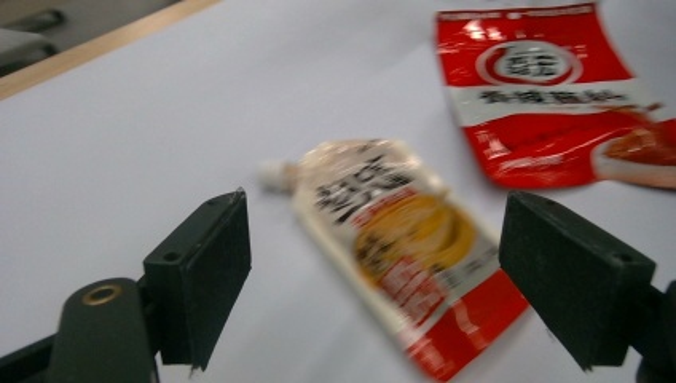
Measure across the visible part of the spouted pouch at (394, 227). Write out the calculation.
Actual size: about 15.9 cm
Edges: (324, 143), (491, 342)
Size in the image = sqrt((491 - 324)^2 + (342 - 143)^2) = 260 px
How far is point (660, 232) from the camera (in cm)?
20.5
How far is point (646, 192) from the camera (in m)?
0.223
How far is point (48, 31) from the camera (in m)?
1.615
